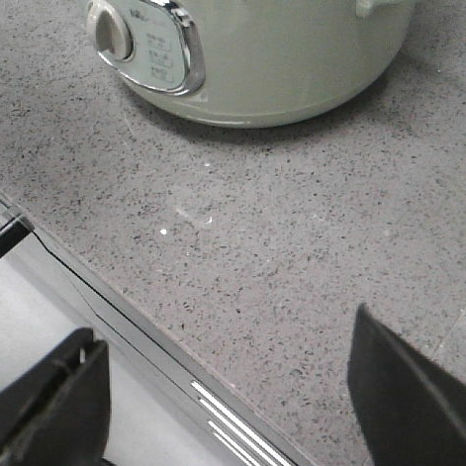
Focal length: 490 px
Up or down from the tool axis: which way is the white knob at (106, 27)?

up

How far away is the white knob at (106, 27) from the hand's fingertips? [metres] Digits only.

0.248

